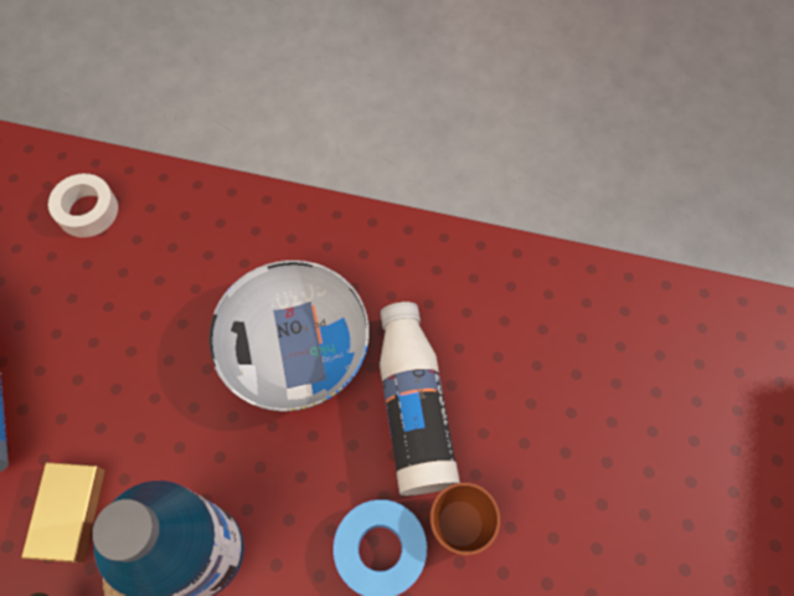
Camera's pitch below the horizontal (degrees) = 67
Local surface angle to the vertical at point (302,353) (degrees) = 90
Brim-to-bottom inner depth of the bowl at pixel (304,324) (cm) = 3.6
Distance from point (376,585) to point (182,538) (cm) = 15.9
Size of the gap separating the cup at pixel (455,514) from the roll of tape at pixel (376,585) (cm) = 0.7
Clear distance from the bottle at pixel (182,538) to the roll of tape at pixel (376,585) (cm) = 6.6
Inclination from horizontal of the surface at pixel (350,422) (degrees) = 0
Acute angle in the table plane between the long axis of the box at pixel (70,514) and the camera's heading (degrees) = 2
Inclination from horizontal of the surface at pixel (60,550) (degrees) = 0
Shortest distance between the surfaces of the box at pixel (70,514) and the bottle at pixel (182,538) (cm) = 4.8
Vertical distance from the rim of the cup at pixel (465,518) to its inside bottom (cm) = 3.6
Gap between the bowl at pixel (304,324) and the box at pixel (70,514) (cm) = 11.1
